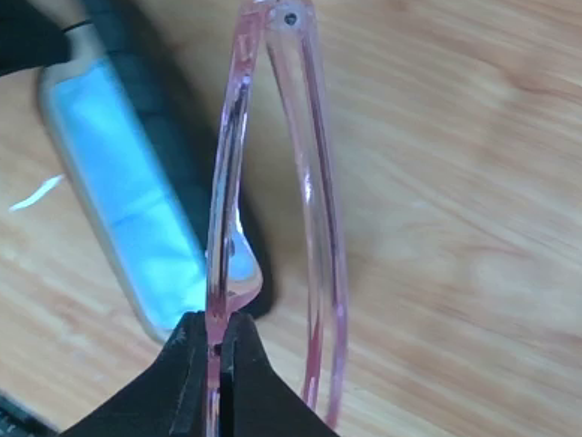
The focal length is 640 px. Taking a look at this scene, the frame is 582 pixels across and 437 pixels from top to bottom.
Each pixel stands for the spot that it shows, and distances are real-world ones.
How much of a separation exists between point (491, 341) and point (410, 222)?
0.060m

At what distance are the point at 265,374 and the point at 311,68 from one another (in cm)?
20.6

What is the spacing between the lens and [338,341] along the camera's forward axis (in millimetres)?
286

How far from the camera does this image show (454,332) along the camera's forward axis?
277mm

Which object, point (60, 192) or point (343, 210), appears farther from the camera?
point (60, 192)

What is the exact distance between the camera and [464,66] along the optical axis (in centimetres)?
27.1

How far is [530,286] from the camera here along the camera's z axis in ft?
0.880

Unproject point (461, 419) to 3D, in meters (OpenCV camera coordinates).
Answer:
(0.073, 0.086, 0.277)

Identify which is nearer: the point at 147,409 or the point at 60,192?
the point at 147,409

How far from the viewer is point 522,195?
267 millimetres

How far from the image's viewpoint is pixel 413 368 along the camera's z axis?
0.282 meters

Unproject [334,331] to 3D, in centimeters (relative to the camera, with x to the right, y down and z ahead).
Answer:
(1.9, 5.0, 28.7)

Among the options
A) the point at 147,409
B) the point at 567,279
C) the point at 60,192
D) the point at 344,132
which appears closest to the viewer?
the point at 147,409

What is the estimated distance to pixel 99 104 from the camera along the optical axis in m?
0.301

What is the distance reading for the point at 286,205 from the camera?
0.294m

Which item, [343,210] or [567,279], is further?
[343,210]

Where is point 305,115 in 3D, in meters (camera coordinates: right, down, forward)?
(0.006, -0.045, 0.288)

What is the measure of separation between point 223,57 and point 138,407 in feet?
0.775

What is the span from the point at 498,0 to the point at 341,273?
0.128 meters

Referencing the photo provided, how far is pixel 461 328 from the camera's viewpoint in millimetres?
276

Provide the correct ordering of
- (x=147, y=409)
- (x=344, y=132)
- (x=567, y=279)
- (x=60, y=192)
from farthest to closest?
(x=60, y=192)
(x=344, y=132)
(x=567, y=279)
(x=147, y=409)

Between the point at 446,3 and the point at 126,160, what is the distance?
0.514 feet

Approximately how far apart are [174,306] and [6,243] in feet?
0.358
